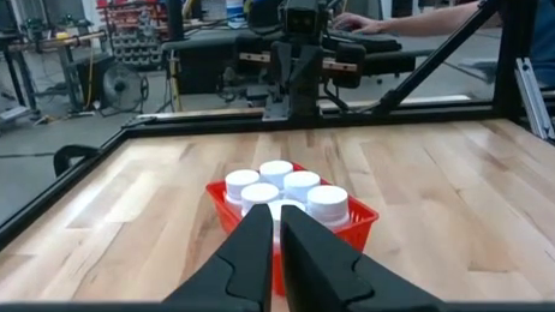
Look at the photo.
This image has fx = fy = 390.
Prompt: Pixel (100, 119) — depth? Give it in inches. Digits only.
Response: 116.2

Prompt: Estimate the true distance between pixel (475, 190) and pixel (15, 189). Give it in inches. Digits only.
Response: 94.6

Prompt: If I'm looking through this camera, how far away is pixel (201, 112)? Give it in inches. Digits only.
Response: 24.6

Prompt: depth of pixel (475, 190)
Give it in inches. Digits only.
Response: 15.6

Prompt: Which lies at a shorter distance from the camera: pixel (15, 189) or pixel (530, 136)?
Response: pixel (530, 136)

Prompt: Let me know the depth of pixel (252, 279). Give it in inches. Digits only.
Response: 2.6

